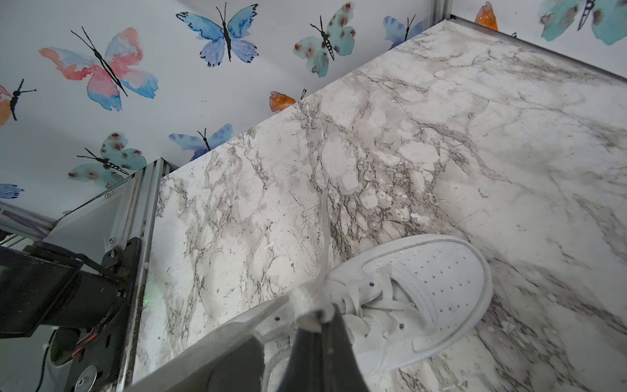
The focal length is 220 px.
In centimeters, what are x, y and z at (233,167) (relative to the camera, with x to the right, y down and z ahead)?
(-15.6, -4.8, 42.3)

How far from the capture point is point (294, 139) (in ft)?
1.350

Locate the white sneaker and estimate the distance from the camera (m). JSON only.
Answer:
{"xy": [424, 287], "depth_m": 0.169}

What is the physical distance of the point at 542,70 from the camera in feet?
1.063

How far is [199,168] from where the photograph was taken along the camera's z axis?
45.9cm

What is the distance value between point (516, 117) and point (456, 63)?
0.154 meters

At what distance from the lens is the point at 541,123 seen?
28.0 cm

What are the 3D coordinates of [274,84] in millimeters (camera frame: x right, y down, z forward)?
(-93, -238, 510)

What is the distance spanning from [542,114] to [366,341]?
354 mm

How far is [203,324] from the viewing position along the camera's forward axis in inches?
10.86

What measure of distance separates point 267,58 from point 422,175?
1.283ft

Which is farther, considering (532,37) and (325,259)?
(532,37)

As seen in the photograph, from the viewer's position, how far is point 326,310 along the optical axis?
87 mm

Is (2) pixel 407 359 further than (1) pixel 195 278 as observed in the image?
No

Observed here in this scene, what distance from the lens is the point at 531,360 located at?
0.577 ft

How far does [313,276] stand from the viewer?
26.6cm

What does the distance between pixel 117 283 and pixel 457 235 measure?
1.521 ft

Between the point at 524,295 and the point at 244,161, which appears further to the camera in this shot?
the point at 244,161
